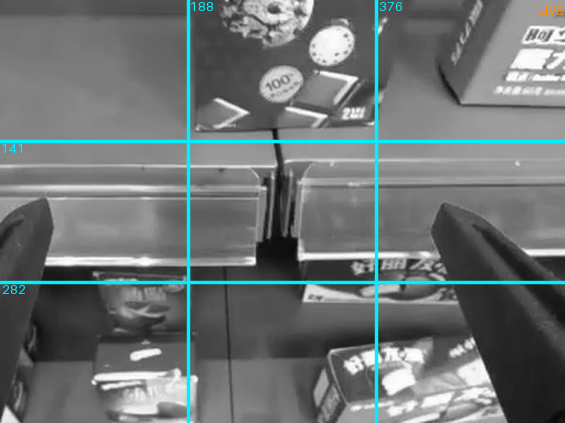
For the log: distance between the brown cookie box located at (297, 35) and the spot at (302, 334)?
approx. 42.4 centimetres
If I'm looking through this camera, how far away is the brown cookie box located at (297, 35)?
approx. 20.6 centimetres
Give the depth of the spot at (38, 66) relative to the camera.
approx. 26.2 centimetres
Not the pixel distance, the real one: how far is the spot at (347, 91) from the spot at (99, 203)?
approx. 12.1 centimetres
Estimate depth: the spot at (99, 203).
approx. 21.0 centimetres
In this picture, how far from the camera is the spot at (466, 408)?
approx. 49.7 centimetres
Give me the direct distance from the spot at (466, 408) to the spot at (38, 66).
approx. 47.3 centimetres
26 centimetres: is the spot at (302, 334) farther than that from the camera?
yes
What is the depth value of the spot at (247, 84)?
approx. 22.0 centimetres
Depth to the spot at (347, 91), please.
approx. 23.0 centimetres
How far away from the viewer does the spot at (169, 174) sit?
approx. 21.9 centimetres
